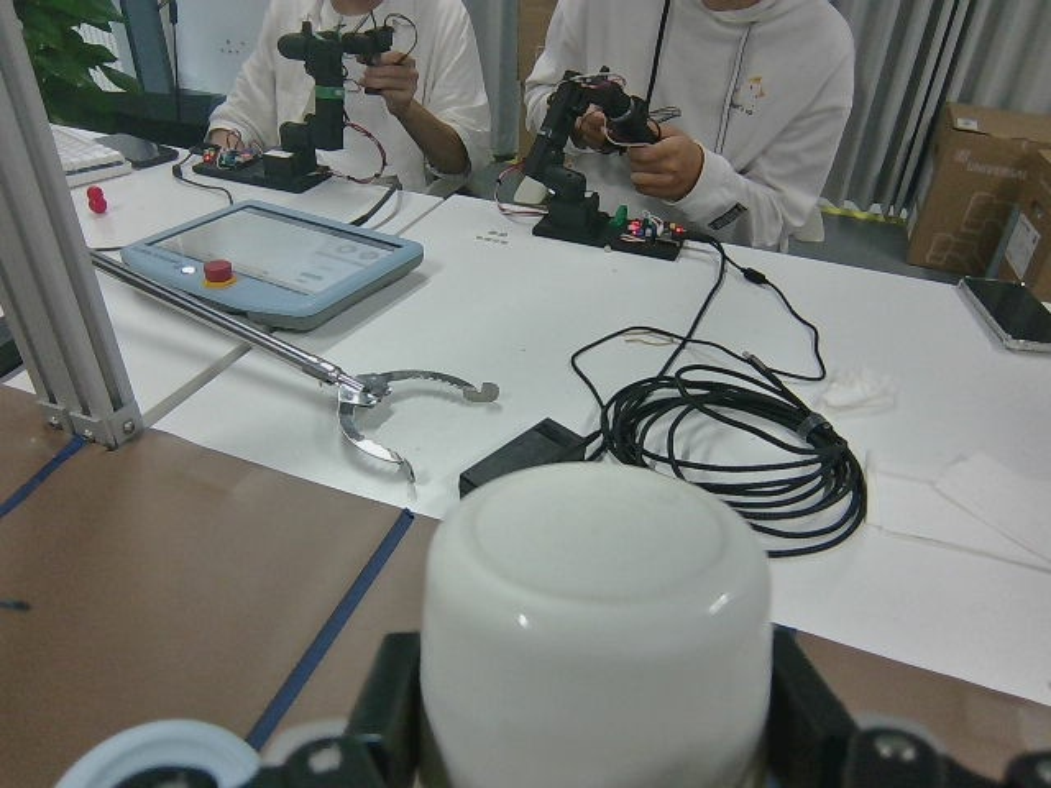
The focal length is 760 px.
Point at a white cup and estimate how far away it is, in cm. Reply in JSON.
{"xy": [596, 603], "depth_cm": 10.9}
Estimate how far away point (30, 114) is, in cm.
40.6
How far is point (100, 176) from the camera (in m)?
1.118
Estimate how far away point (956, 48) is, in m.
2.666
